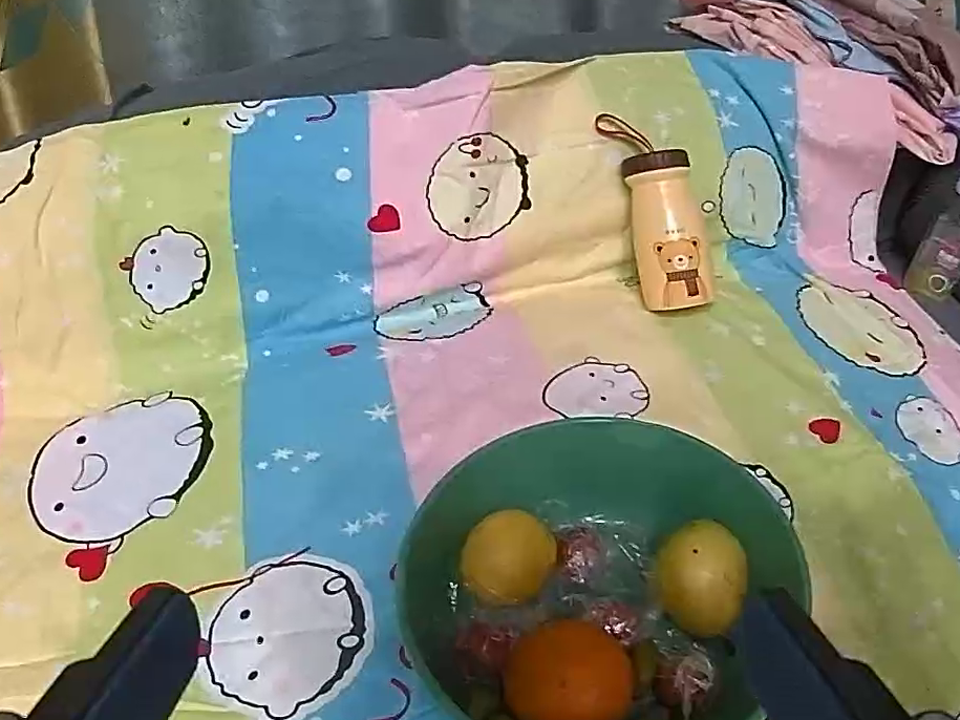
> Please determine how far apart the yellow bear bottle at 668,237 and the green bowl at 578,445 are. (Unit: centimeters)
about 25.0 centimeters
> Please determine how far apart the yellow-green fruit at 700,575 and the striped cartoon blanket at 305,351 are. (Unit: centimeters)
about 37.6 centimeters
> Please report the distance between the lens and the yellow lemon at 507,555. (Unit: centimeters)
about 34.4 centimeters
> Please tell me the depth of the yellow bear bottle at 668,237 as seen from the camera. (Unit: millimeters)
about 522 millimeters
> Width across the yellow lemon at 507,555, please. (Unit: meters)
about 0.051 meters
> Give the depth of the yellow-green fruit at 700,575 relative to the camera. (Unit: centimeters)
about 32.0 centimeters
